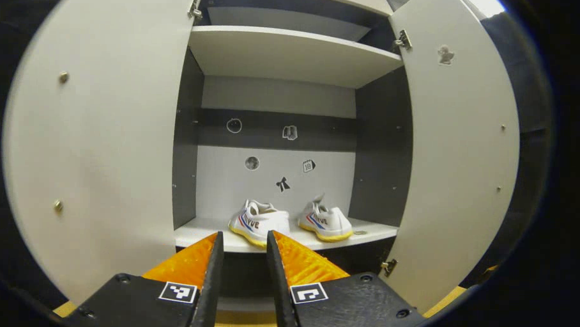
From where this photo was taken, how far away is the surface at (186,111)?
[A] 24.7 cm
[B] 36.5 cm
B
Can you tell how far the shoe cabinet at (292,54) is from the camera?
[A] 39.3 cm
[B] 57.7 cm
A
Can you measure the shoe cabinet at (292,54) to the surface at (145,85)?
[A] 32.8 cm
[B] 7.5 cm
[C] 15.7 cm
A
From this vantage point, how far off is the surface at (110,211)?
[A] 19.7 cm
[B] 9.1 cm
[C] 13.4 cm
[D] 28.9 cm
C
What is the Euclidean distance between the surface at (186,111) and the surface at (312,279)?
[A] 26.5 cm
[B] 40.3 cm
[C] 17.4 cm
B
